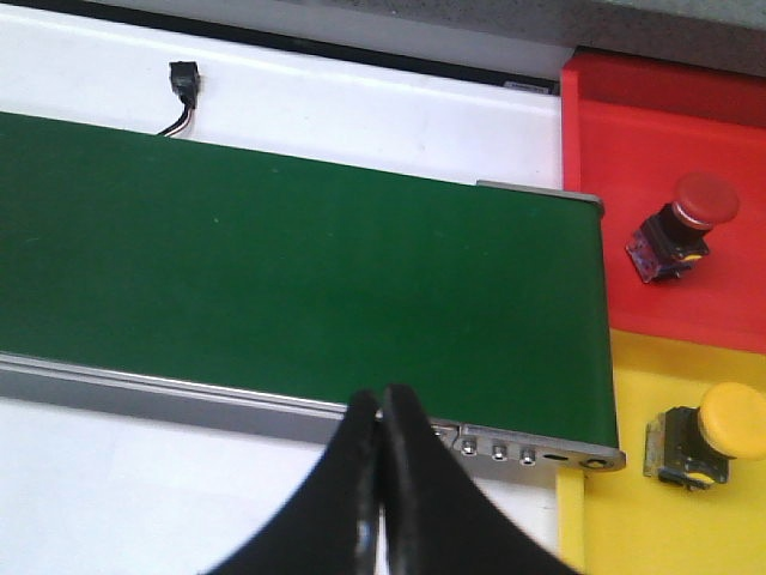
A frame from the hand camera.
Left or right: where is the yellow button at <733, 410> relative to the jaws? -> The side of the gripper that the yellow button at <733, 410> is on is the right.
Is the red button at <706, 197> less than 10 cm from the gripper's fingertips? -> no
How far must the jaws travel forward to reach the level of the yellow button at <733, 410> in centimetres? Round it. -> The approach-axis offset between the TCP and the yellow button at <733, 410> is 15 cm.
